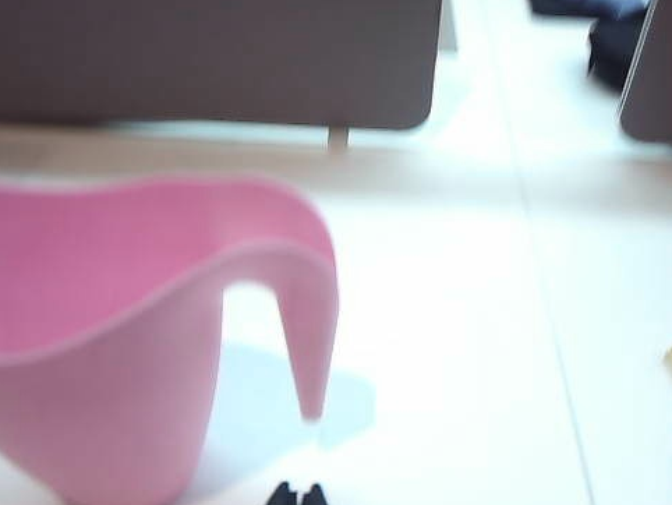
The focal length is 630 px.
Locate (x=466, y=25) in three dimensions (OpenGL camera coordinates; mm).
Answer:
(206, 358, -1003)

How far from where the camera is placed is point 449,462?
42.1 centimetres

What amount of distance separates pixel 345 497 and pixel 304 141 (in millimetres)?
442

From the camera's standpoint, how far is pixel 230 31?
2.113ft

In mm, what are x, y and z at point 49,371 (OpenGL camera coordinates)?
(-116, -49, -264)

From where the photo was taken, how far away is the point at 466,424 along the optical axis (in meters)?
0.443

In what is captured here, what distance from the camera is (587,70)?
0.880 m

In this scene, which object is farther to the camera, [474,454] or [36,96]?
[36,96]

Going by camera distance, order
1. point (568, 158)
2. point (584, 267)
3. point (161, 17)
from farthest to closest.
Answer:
point (568, 158) > point (161, 17) > point (584, 267)

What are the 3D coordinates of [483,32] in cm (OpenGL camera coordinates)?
(22.7, 33.9, -98.0)

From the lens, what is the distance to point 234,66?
66.9 centimetres

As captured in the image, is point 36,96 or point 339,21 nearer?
point 339,21

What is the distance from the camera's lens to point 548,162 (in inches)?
27.69

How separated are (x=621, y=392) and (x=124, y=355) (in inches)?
14.23

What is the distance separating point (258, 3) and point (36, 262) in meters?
0.376

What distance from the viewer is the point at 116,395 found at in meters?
0.290

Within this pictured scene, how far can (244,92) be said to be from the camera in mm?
689

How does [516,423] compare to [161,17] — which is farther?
[161,17]

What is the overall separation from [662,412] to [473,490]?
0.159m

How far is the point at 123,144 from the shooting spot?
2.395 ft

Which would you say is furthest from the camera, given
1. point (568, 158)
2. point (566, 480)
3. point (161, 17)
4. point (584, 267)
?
point (568, 158)

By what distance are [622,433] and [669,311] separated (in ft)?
0.468

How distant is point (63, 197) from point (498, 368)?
1.066 feet
